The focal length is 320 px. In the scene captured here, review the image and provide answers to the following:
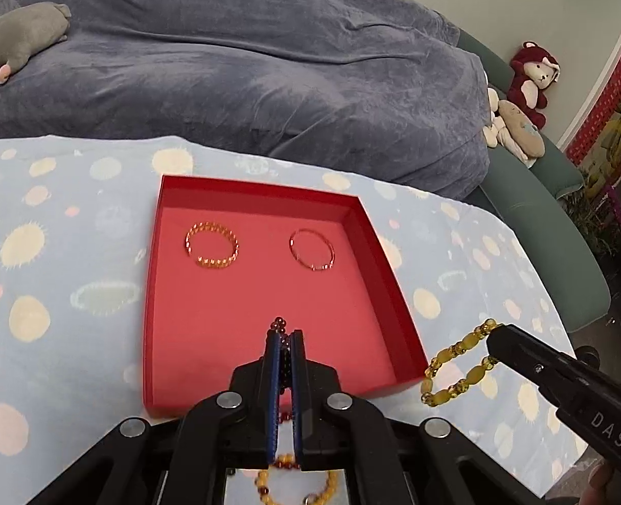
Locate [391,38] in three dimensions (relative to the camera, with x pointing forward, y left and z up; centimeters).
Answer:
(111.5, -37.5, 93.3)

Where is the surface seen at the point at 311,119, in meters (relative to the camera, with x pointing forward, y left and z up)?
(0.853, -0.008, 0.381)

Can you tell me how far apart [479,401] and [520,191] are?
3.672 ft

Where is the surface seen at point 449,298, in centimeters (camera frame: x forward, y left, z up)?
(41.5, -19.9, -6.4)

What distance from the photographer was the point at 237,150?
85.5cm

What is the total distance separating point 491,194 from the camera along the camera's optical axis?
1137mm

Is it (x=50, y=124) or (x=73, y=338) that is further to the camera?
(x=50, y=124)

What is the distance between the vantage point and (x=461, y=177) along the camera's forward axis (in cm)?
113.8

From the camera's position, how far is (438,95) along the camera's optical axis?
1.132 meters

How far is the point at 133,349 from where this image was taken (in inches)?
8.88

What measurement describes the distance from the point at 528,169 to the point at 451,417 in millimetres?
1658

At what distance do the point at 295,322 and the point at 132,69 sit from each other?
0.818 m

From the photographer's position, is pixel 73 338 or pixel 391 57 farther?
pixel 391 57

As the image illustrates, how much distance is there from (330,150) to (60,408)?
0.917 metres

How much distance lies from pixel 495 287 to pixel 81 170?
0.665 m

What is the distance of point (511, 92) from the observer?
5.325 ft

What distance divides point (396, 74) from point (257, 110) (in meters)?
0.685

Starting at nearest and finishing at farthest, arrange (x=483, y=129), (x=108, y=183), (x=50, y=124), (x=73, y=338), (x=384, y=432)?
(x=384, y=432), (x=73, y=338), (x=108, y=183), (x=50, y=124), (x=483, y=129)

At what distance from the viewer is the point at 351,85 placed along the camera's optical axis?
1040 mm

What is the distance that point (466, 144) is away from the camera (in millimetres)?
1119

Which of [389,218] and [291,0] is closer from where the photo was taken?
[389,218]

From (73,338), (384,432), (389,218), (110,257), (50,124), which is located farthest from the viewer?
(50,124)

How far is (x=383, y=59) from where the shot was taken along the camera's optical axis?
110.4 centimetres
